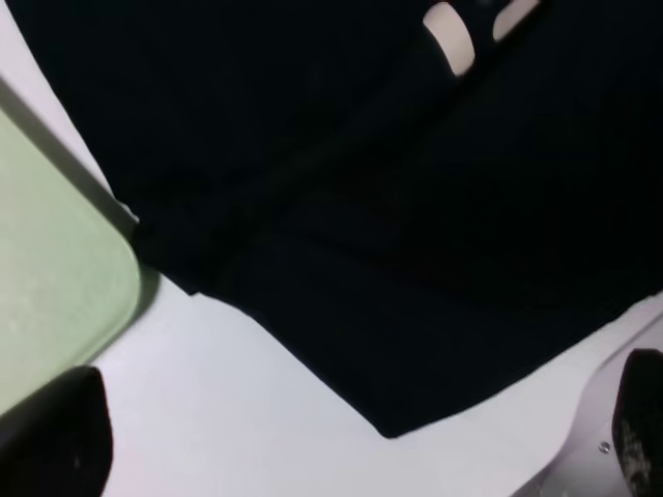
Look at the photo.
Operator: In the direction the gripper is pointing, how far off is the dark cloth at pixel <427, 233>?
Robot: roughly 20.1 cm
Operator: For the next grasp on the dark cloth at pixel <427, 233>, shift left or shift right?
Robot: right
